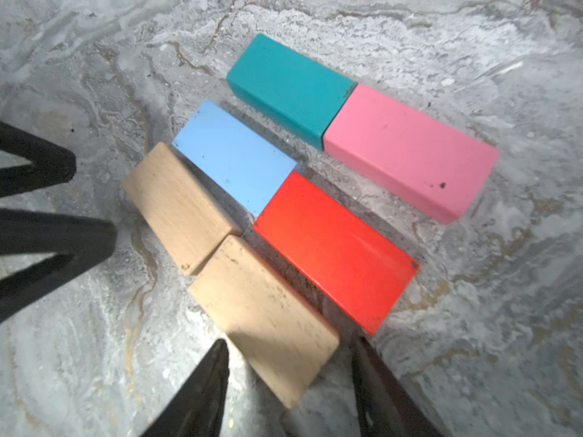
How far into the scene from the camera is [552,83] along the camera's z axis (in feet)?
0.33

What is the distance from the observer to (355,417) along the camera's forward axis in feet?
0.30

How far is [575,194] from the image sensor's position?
0.09m

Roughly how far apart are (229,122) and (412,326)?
110mm

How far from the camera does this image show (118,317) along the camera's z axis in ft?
0.39

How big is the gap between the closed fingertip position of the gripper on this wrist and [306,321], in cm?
1.7

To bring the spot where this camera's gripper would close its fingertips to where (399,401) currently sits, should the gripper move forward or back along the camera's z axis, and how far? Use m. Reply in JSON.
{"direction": "back", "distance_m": 0.032}

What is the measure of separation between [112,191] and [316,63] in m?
0.12

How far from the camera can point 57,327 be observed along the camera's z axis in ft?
0.41

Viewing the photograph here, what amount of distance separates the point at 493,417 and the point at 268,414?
0.08 meters

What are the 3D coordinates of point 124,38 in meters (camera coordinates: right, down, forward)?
(-0.108, -0.109, 0.156)

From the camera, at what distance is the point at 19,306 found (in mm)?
78

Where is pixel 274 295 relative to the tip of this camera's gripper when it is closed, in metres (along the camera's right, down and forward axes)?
(-0.007, -0.022, -0.004)

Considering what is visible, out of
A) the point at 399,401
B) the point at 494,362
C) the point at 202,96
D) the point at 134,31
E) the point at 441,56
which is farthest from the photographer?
the point at 134,31

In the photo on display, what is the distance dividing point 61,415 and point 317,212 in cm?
14.6

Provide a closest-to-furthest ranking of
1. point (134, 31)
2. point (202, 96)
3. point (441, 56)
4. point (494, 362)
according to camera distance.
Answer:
point (494, 362) < point (441, 56) < point (202, 96) < point (134, 31)

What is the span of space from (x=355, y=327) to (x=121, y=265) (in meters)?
0.12

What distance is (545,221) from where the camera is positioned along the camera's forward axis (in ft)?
0.30

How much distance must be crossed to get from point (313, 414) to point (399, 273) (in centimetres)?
6.0

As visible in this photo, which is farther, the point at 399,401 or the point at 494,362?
the point at 494,362

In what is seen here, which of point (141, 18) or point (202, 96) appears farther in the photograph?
point (141, 18)

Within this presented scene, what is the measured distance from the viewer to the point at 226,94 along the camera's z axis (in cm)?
13.2

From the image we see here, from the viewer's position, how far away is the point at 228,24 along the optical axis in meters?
0.14

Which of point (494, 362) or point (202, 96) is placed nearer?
point (494, 362)

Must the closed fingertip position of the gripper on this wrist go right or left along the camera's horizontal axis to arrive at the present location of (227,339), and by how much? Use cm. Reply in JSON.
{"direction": "left", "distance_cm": 2.8}

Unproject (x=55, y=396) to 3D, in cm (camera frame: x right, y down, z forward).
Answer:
(-11.1, 7.8, 11.6)

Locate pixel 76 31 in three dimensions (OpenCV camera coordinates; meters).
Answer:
(-0.149, -0.121, 0.166)
